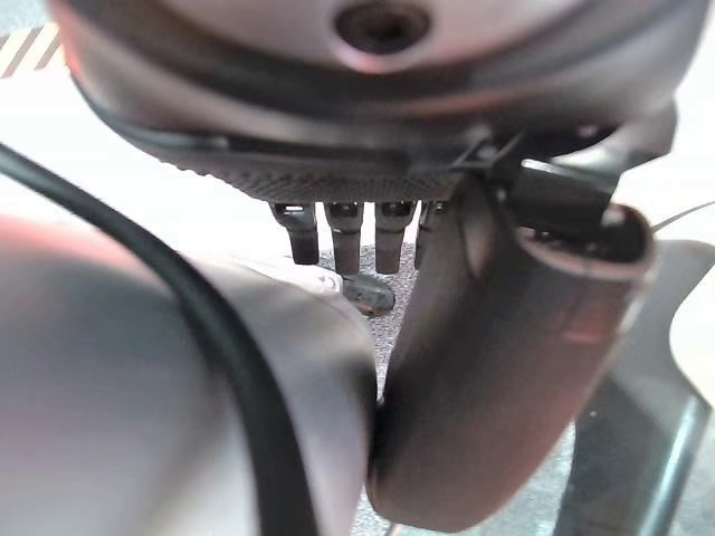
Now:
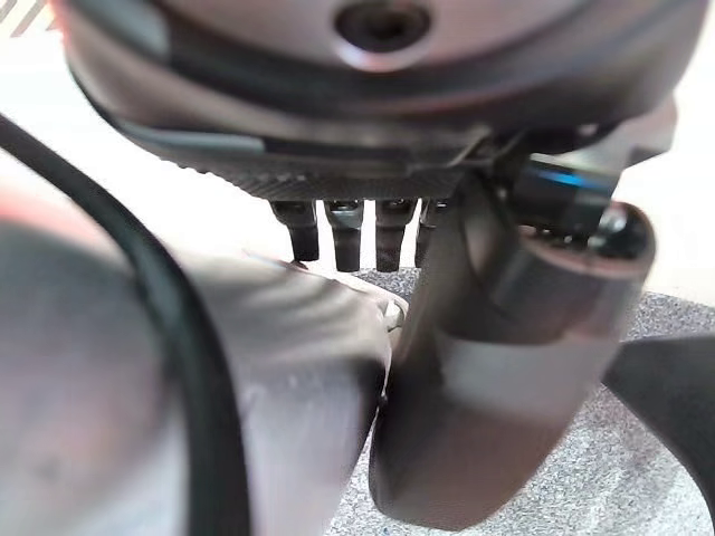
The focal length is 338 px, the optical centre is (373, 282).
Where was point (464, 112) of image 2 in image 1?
on the gripper
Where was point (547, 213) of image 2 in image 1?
on the gripper
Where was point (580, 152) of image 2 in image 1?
moved
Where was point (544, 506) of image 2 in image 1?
hidden
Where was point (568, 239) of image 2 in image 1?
on the gripper
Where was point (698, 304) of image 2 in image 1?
hidden
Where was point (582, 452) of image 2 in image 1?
hidden
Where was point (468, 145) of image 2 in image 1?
on the gripper
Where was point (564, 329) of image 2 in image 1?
on the gripper
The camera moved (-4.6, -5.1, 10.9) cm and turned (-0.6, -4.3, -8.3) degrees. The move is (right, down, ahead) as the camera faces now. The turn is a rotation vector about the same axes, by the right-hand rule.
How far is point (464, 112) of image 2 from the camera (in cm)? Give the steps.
Same point in image 1: it moves with the camera, so can't triangulate
Estimated depth ≈ 5.1 cm
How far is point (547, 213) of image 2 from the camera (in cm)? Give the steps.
Same point in image 1: it moves with the camera, so can't triangulate
Estimated depth ≈ 5.9 cm
